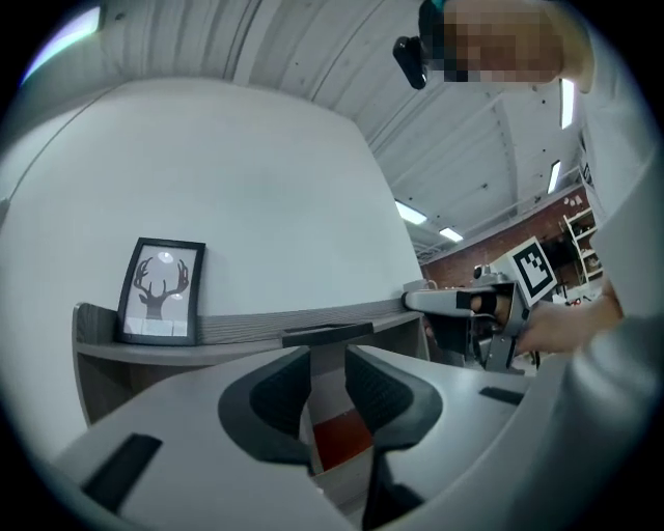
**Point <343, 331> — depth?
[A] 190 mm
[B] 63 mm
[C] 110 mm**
[A]

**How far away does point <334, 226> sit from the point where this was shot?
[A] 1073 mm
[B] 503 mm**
[B]

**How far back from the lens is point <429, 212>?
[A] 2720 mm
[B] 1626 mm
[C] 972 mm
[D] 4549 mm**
[A]

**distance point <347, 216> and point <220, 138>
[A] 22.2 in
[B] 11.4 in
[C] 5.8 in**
[A]

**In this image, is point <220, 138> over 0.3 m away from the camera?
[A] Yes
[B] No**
[A]

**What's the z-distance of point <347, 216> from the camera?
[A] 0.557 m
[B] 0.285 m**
[A]

